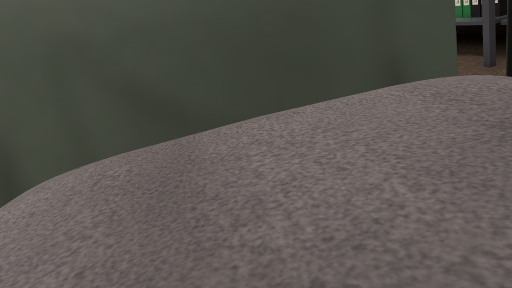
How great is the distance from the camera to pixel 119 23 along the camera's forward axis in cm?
45.7

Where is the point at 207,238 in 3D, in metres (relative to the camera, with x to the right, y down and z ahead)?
(-0.020, 0.039, 0.164)

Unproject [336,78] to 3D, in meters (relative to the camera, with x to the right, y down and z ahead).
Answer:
(0.110, -0.090, 0.551)

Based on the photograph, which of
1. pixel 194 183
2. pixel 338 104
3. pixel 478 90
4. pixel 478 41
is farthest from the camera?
pixel 478 41

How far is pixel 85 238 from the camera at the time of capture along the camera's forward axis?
192 mm

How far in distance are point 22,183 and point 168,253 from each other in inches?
15.47

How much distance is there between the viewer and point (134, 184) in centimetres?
24.2

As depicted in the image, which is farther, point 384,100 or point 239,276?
point 384,100

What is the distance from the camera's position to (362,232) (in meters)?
0.144

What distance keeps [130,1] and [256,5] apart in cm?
14.8

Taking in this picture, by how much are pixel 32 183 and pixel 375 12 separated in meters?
0.485

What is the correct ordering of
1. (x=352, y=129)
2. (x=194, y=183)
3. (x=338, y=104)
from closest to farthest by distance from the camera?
(x=194, y=183) < (x=352, y=129) < (x=338, y=104)

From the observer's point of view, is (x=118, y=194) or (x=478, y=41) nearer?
(x=118, y=194)

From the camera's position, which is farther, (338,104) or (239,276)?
(338,104)

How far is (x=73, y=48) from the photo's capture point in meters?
0.450

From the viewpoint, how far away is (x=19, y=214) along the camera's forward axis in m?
0.249

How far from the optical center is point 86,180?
272mm

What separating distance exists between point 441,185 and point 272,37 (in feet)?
1.257

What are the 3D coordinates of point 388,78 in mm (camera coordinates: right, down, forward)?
(189, -93, 574)

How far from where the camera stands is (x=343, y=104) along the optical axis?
0.307 m

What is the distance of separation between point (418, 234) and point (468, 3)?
99.70 inches

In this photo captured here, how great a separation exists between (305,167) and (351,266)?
3.30 inches

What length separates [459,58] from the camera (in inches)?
92.95
